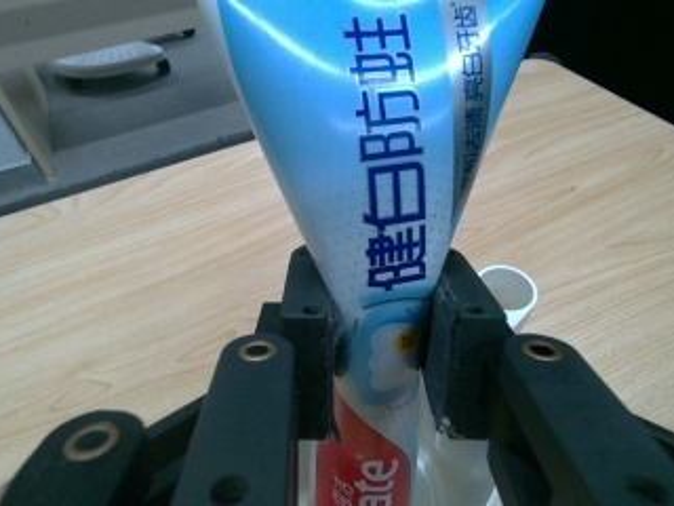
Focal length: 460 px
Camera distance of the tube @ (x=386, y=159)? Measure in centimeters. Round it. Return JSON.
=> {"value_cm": 7}
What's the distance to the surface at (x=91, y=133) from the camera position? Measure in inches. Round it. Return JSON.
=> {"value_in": 62}
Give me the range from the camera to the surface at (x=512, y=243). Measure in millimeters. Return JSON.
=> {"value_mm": 316}
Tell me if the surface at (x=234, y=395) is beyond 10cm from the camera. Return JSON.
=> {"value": false}
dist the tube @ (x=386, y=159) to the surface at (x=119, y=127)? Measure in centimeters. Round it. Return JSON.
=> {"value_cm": 178}
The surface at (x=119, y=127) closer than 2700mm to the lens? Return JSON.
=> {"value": true}
